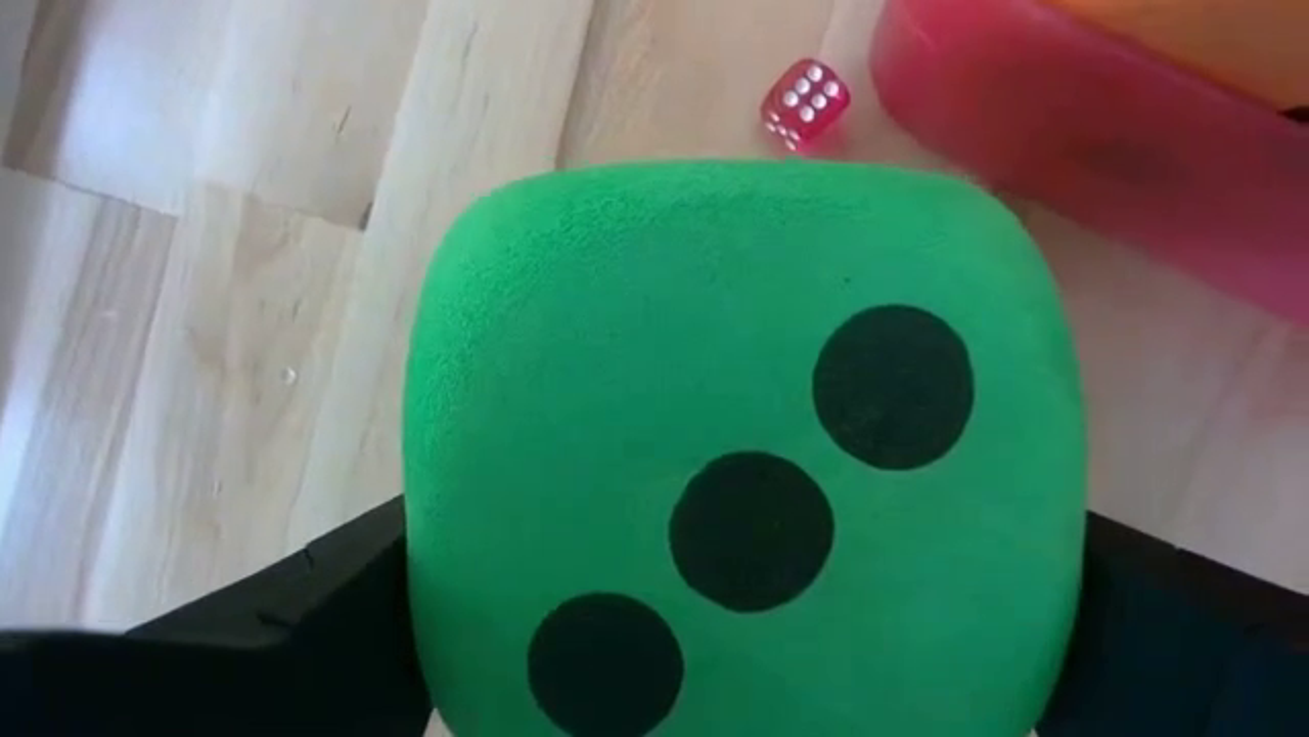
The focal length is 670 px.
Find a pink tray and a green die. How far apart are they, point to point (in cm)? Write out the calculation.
Pink tray: at (1074, 119), depth ~ 10.3 cm
Green die: at (747, 443), depth ~ 6.9 cm
Offset in the image plane ~ 7.4 cm
Depth offset = 10.3 - 6.9 = 3.4 cm
Straight-line distance = sqrt(offset in the image plane**2 + depth offset**2) = sqrt(7.4**2 + 3.4**2) = 8.1 cm
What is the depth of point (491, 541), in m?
0.071
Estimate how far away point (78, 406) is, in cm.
15.5
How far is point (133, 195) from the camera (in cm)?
15.2
